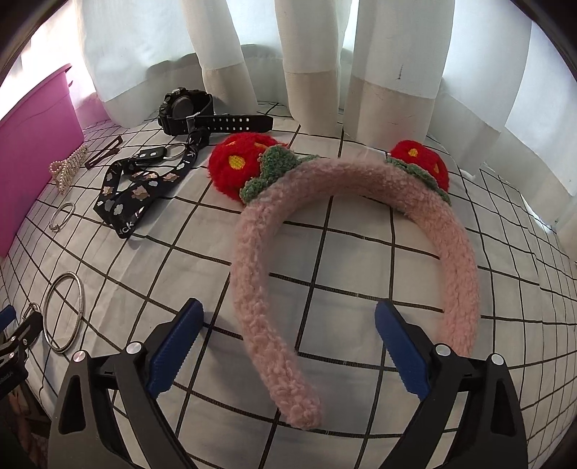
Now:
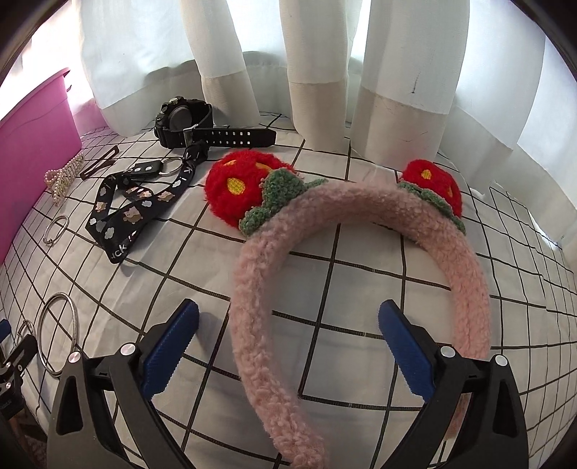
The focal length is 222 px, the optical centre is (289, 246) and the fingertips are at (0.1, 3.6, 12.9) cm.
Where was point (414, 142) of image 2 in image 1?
[402, 125]
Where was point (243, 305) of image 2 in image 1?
[243, 260]
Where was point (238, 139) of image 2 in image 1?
[238, 125]
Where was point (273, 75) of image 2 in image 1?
[270, 67]
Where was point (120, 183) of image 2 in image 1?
[126, 169]
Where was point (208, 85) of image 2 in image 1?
[208, 76]
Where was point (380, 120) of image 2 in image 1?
[369, 105]
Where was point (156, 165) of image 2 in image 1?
[160, 151]
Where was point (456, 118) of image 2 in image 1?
[445, 103]
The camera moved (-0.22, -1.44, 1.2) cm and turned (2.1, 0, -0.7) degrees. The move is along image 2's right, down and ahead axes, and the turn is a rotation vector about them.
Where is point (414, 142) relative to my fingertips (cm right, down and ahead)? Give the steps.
In image 1: (402, 125)
Lens distortion: large, but it mostly cancels out here
With the camera's turn undone = (402, 125) rotated by (-2.1, 0, 0.7) degrees = (401, 137)
Parallax in x = 401 - 414 = -13 px
Pixels from centre = 401 - 289 = 112 px
Depth = (focal length · move right - pixels from centre · move ahead) / parallax = (222 · (-0.22) - 112 · 1.2) / (-13) = (-48.84 - 134.4) / (-13) = -183.24 / (-13) = 14.1 cm
Right of the camera ≈ 9.9 cm
Down from the camera ≈ -8.2 cm
From the fingertips = (right, down, depth) - fingertips = (9.9, -8.2, 14.1) - (0.1, 3.6, 12.9) = (9.8, -11.8, 1.2) cm
Between the fingers? no
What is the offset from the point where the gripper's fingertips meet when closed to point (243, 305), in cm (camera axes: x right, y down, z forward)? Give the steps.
In image 1: (243, 260)
Lens distortion: too large to triangulate
Estimated depth ≈ 8.6 cm
Right of the camera ≈ -1.9 cm
Down from the camera ≈ 2.4 cm
From the fingertips = (right, down, depth) - fingertips = (-1.9, 2.4, 8.6) - (0.1, 3.6, 12.9) = (-2.0, -1.2, -4.3) cm
Between the fingers? no
